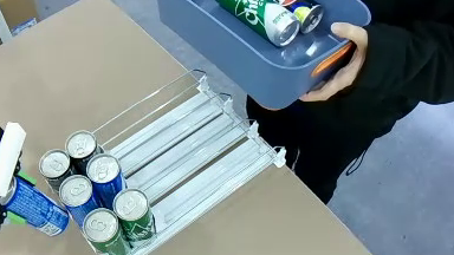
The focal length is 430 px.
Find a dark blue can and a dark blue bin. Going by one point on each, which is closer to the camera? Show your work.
Dark blue can: at (104, 170), depth ≈ 63.2 cm
Dark blue bin: at (274, 76), depth ≈ 50.7 cm
Compare the depths: 50.7 < 63.2
Closer to the camera: dark blue bin
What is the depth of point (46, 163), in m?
0.659
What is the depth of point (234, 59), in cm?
55.4
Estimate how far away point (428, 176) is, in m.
1.799
